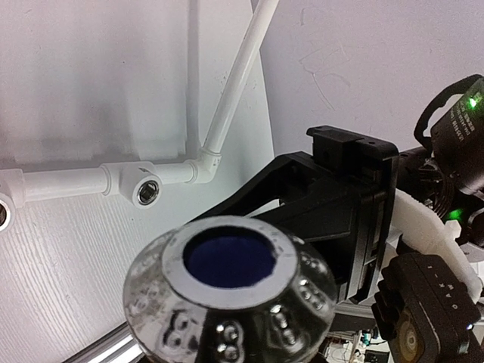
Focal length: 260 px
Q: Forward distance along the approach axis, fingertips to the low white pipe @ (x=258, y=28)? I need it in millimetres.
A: 281
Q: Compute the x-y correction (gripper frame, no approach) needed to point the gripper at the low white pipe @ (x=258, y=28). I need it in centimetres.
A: 2.7 right, then 13.3 up
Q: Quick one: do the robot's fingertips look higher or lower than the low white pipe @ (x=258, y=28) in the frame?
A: lower
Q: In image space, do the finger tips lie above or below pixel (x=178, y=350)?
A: above
